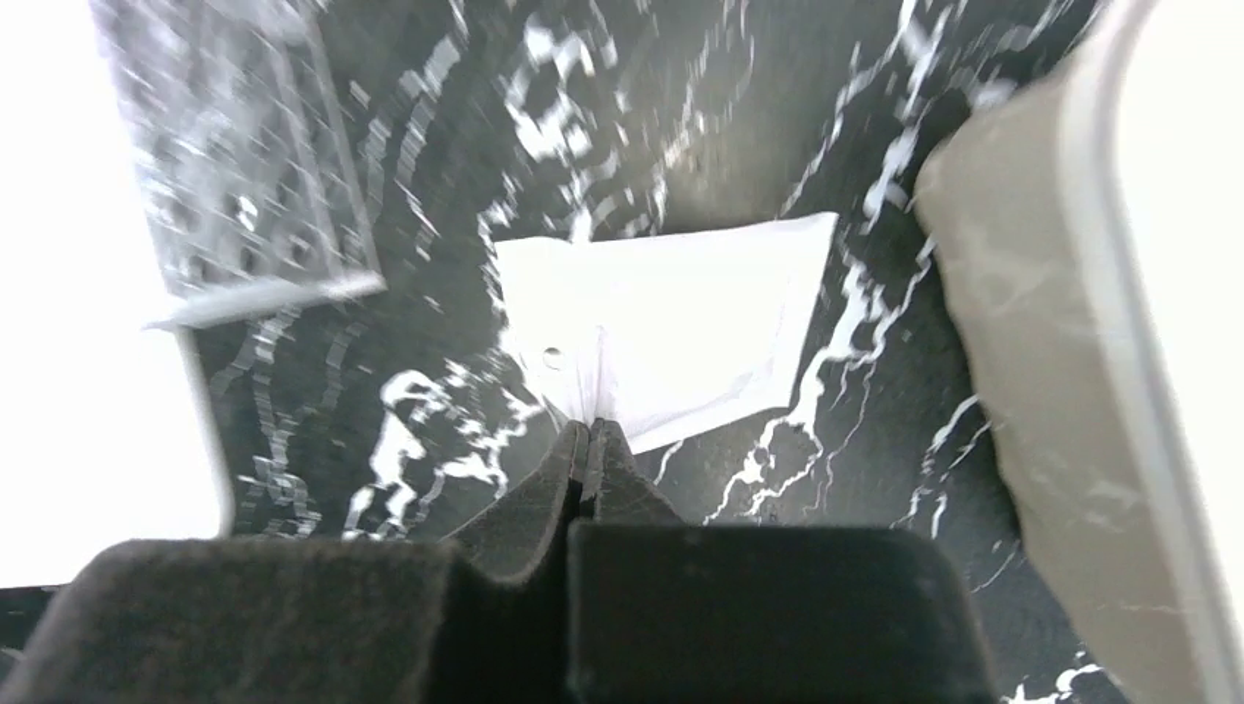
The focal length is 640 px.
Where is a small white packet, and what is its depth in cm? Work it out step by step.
Location: (659, 321)
Edge pixels: (666, 237), (684, 437)
Size in the image = sqrt((684 - 666)**2 + (437 - 237)**2) = 201 px
Real size ~ 7.3 cm
Depth = focal length * real size / size in the image = 640 * 7.3 / 201 = 23.2 cm
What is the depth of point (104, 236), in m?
0.228
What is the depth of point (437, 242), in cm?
23.2
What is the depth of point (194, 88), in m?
0.224
